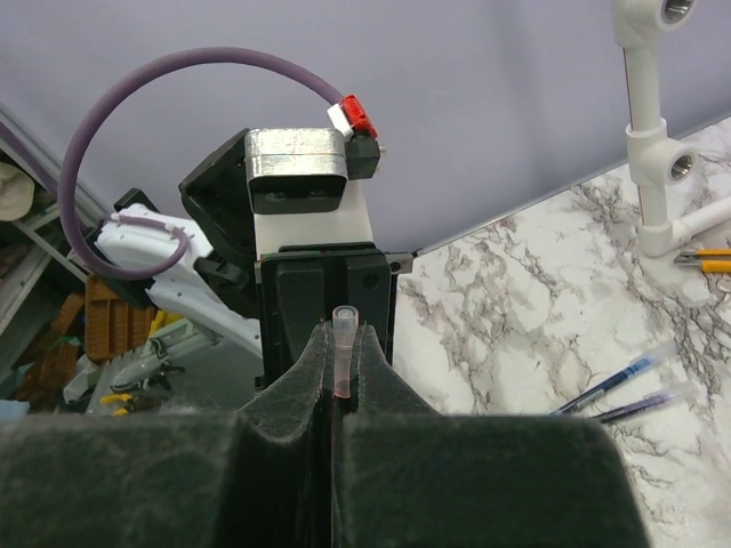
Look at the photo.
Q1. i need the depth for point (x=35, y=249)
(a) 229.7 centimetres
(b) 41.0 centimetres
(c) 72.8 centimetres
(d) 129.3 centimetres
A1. a

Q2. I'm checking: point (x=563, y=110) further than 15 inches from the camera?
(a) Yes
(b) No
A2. a

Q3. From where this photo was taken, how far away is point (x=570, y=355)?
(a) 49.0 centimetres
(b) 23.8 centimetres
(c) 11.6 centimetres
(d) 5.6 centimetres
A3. a

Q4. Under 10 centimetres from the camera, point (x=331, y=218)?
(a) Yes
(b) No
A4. b

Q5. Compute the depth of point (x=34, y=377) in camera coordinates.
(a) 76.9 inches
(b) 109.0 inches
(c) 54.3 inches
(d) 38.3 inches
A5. a

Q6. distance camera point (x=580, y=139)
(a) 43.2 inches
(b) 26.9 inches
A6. b

